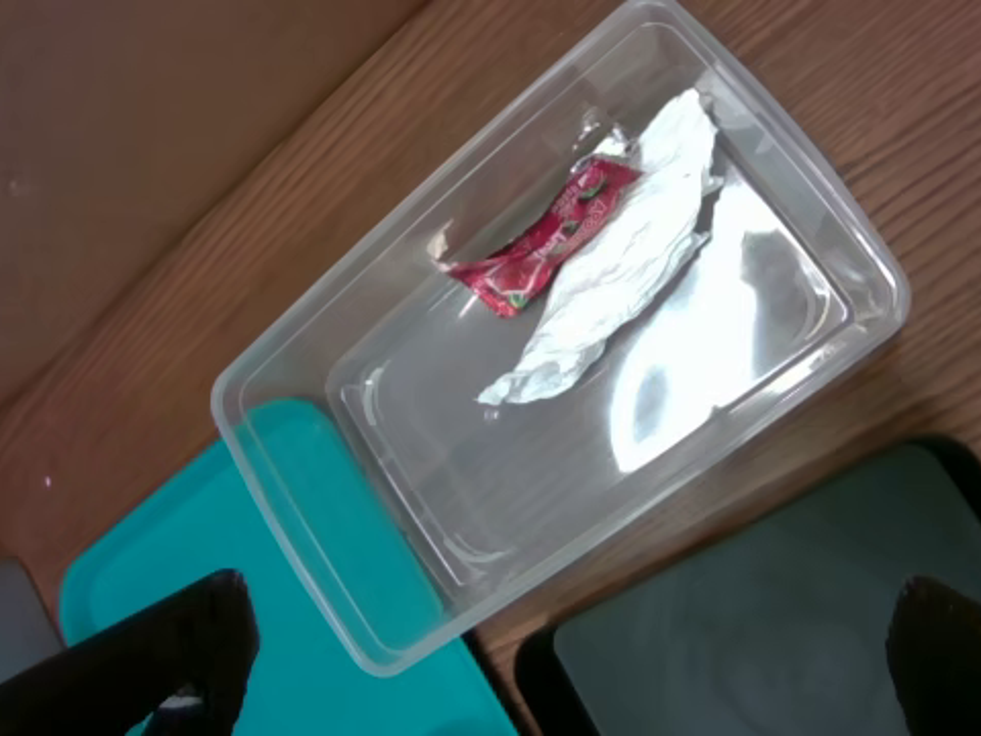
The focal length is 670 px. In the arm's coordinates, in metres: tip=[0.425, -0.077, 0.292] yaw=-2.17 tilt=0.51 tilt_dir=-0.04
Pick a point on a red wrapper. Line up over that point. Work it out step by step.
Red wrapper: pixel (507, 279)
Where the gripper would land: (717, 424)
Offset right in the image ≈ -0.120 m
Offset up in the image ≈ 0.084 m
Image right, in the arm's axes = (cos(yaw), sin(yaw)) = (cos(-2.17), sin(-2.17)) = (-0.564, -0.826)
Image up, in the arm's axes = (-sin(yaw), cos(yaw)) = (0.826, -0.564)
Move = offset right × image right + offset up × image up = -0.120 × (-0.564, -0.826) + 0.084 × (0.826, -0.564) = (0.137, 0.052) m
Target = tip + move = (0.425, -0.077) + (0.137, 0.052) = (0.562, -0.025) m
Distance to move = √(0.137² + 0.052²) = 0.147 m
Lined up to begin with (within 0.02 m)? 0.147 ≥ 0.02, so no
